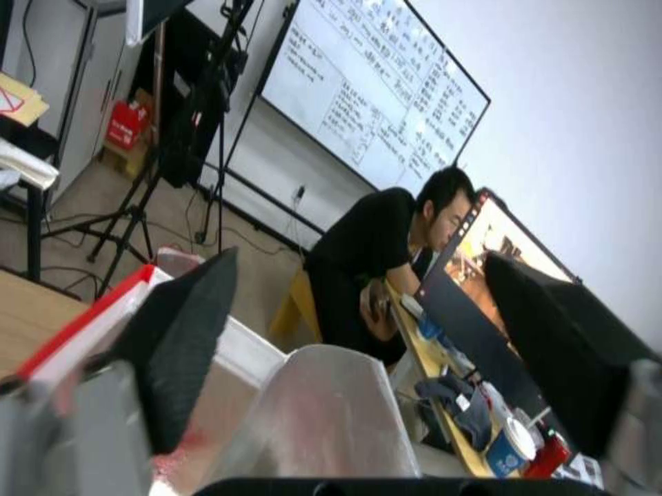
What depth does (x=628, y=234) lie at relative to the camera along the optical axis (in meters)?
3.15

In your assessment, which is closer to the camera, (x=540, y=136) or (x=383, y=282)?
(x=383, y=282)

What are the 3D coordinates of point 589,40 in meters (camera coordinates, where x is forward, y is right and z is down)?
(2.426, 1.871, -1.136)

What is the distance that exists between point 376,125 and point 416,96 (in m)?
0.32

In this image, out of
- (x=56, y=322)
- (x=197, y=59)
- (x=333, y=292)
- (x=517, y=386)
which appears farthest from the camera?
(x=197, y=59)

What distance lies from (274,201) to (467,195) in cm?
150.0

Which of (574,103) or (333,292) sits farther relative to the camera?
(574,103)

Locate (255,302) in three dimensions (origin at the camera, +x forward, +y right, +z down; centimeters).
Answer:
(207.6, -48.1, 25.3)

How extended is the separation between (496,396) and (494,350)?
124mm

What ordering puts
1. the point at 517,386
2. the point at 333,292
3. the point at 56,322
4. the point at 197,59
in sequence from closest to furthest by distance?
the point at 56,322 → the point at 517,386 → the point at 333,292 → the point at 197,59

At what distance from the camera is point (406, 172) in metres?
2.54

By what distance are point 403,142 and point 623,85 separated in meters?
1.80

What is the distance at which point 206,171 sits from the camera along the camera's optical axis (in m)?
2.41

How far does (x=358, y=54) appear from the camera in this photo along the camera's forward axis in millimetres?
2160

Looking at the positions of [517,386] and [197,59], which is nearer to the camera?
[517,386]

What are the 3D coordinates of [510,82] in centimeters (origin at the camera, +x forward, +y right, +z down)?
(244.4, 130.5, -91.4)

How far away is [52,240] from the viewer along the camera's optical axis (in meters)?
1.53

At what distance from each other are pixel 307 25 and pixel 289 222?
1.12 m

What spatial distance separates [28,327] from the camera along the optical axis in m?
0.46

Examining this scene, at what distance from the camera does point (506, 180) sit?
2732mm

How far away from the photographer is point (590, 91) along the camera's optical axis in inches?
101.14

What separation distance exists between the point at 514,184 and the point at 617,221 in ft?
3.92

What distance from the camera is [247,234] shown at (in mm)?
2546
